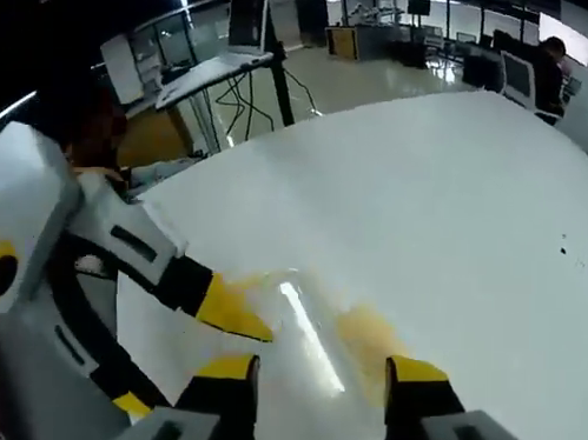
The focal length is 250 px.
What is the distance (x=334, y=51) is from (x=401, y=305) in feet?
16.322

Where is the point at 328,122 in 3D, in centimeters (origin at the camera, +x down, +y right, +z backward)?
(-20.3, 6.7, -48.4)

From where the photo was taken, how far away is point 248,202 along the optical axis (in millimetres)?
347

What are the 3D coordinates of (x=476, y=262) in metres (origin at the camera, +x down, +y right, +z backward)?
(0.045, 0.202, -0.218)

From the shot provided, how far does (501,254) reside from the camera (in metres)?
0.215

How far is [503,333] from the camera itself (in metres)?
0.158

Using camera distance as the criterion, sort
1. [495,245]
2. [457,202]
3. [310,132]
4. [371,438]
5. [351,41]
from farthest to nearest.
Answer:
1. [351,41]
2. [310,132]
3. [457,202]
4. [495,245]
5. [371,438]

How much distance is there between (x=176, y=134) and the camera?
1513 millimetres

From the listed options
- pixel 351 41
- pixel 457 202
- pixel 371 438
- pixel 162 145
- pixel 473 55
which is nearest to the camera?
pixel 371 438

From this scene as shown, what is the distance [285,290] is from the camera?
245 millimetres

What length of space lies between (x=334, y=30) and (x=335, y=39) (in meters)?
0.199

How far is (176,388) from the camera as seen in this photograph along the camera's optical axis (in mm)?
186

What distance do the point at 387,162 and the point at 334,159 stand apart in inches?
3.32

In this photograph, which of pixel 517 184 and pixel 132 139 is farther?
pixel 132 139

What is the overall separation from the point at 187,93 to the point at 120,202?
17.37 inches

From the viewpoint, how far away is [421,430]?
0.134 feet

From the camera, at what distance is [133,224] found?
0.324 feet

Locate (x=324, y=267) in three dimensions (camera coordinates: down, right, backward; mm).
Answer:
(50, 32, -254)

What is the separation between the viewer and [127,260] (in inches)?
3.76

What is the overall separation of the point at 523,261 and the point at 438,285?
0.132 metres

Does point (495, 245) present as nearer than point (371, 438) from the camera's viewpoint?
No

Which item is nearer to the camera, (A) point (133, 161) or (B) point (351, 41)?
(A) point (133, 161)

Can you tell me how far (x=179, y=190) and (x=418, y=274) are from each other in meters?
0.398
